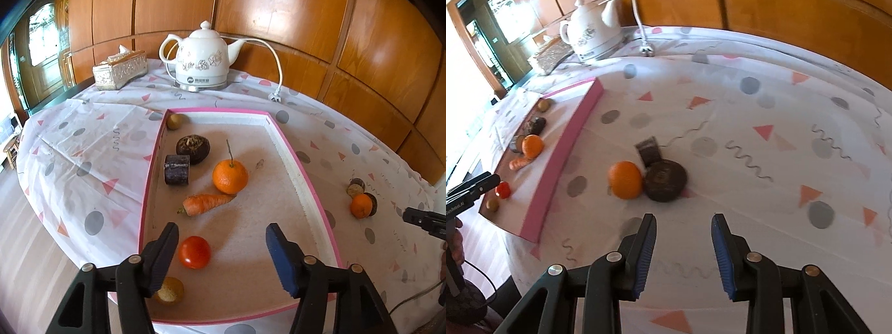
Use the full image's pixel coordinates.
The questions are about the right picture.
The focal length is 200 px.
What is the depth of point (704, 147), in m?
0.231
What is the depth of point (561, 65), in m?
0.553
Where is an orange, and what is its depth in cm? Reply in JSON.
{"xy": [625, 179], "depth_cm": 18.8}
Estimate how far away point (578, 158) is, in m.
0.255
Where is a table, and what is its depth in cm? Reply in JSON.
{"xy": [752, 141], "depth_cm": 22.5}
